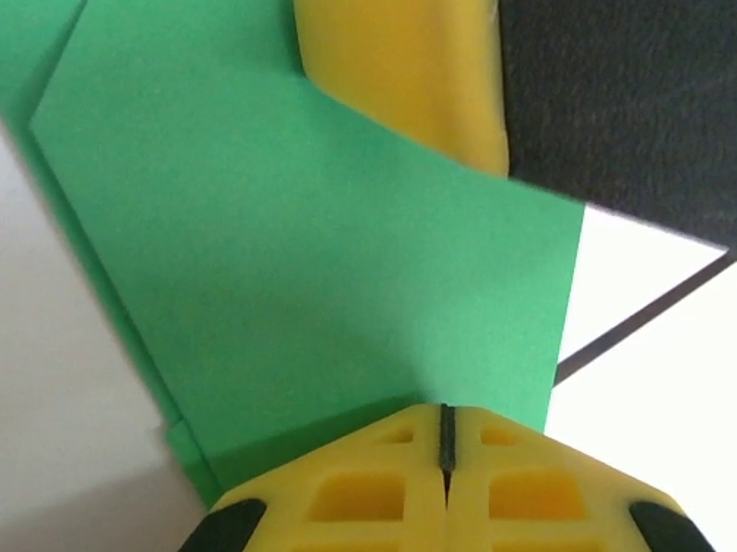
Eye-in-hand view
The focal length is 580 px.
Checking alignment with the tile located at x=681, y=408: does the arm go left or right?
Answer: Right
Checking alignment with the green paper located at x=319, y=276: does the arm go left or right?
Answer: Left
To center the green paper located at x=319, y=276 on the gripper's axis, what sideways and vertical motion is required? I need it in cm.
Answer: Left 1.9 cm, up 2.7 cm
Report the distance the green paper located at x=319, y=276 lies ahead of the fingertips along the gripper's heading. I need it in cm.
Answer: 0.6 cm
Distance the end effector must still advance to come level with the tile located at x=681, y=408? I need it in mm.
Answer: 37 mm
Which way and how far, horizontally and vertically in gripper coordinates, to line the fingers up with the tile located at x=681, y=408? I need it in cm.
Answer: Right 5.7 cm, down 3.0 cm
